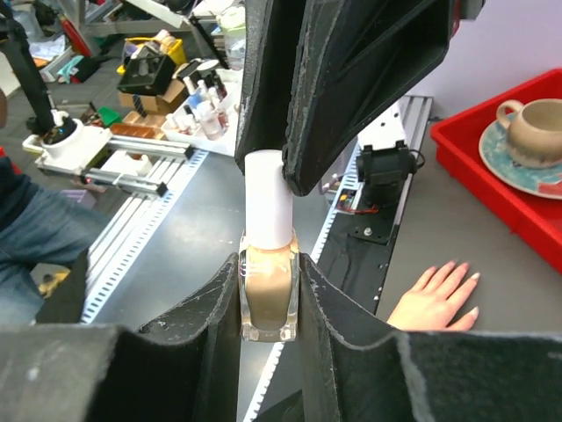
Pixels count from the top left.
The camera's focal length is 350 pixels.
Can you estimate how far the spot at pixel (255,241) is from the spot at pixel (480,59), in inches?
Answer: 30.4 inches
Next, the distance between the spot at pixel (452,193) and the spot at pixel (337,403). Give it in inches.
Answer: 24.9 inches
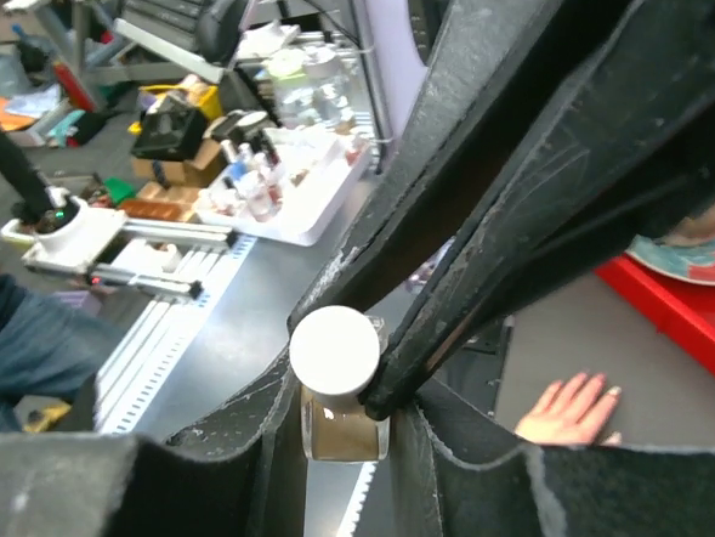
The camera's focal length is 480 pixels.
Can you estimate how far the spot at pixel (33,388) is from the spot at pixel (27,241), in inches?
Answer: 12.2 inches
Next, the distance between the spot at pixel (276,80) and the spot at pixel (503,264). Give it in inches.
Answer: 38.9 inches
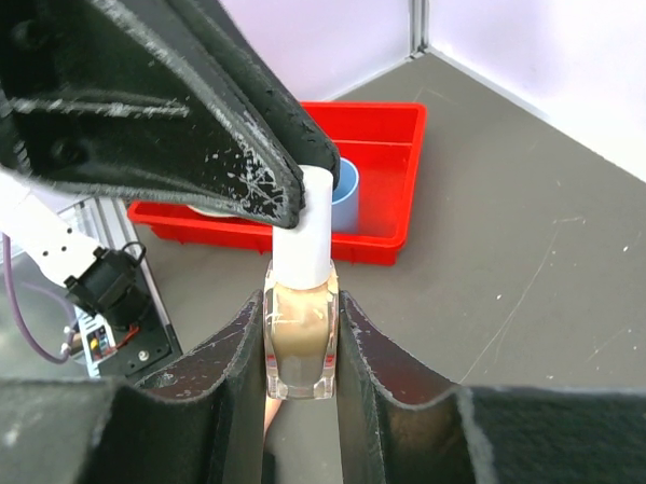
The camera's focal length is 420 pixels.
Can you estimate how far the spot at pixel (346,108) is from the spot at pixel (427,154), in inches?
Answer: 6.4 inches
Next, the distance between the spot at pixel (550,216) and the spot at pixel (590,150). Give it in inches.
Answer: 6.3 inches
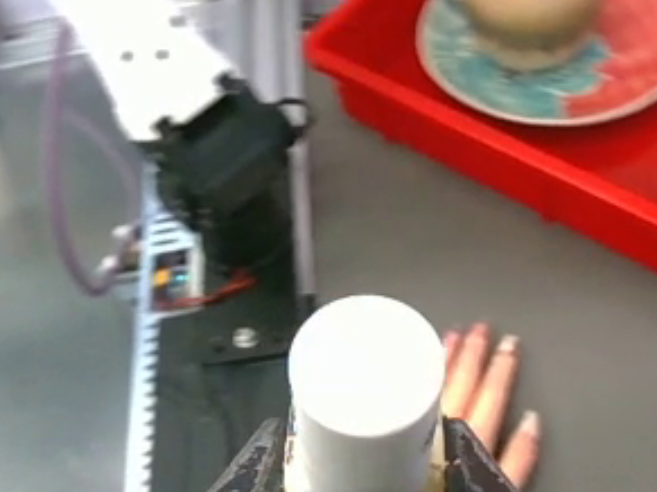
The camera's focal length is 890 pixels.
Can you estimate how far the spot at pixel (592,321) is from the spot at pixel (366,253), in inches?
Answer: 6.6 inches
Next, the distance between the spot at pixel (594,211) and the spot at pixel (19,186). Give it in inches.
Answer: 18.4 inches
